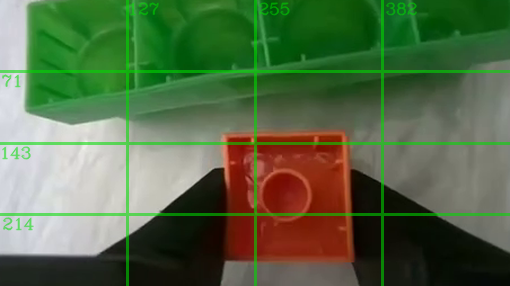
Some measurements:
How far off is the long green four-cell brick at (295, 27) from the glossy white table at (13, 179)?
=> 11.4 centimeters
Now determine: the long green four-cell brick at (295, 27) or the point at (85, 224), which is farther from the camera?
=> the point at (85, 224)
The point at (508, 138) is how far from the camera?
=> 10.6 centimeters
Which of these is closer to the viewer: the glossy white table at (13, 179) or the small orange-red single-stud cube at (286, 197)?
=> the small orange-red single-stud cube
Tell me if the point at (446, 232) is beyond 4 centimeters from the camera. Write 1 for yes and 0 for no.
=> 1
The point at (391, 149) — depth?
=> 11.0 centimeters
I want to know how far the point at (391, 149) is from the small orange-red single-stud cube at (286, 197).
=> 3.9 centimeters
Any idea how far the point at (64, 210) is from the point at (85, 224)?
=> 1.0 centimeters
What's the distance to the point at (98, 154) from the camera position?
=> 12.6 centimeters
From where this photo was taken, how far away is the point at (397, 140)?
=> 11.1 centimeters
